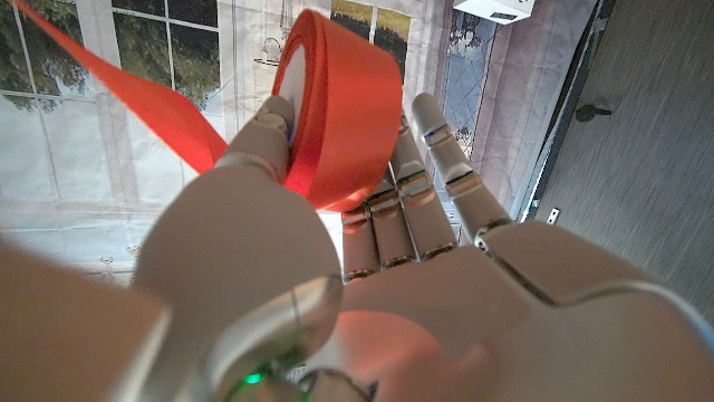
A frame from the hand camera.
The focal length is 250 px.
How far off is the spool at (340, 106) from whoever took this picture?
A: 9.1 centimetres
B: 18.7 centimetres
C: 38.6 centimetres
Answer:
A
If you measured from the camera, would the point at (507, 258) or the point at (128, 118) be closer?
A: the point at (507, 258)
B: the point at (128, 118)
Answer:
A
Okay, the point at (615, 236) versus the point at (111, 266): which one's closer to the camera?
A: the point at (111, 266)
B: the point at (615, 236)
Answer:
A
